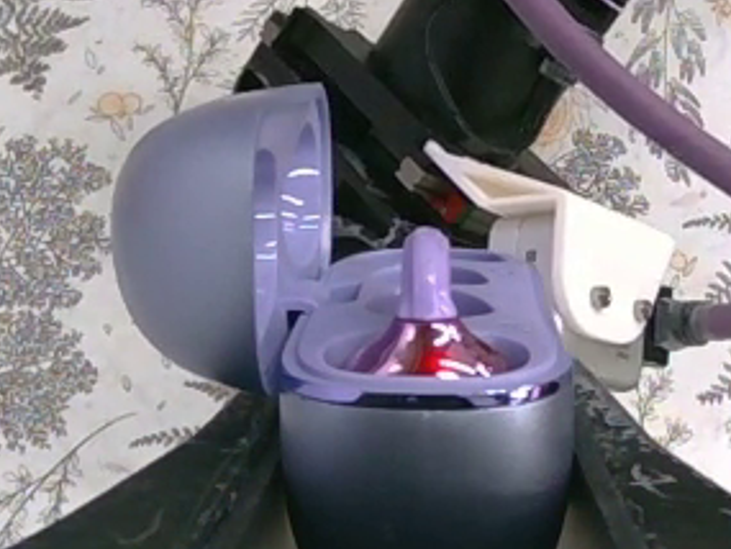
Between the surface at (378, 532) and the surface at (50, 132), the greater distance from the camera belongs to the surface at (50, 132).
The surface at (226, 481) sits 98 millimeters from the camera.
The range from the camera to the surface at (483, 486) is 94 millimeters.
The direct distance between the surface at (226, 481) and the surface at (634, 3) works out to 423 millimeters.
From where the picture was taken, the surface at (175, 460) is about 104 millimeters away.
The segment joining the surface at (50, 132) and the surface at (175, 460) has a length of 350 millimeters.
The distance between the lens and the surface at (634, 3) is 476 millimeters.
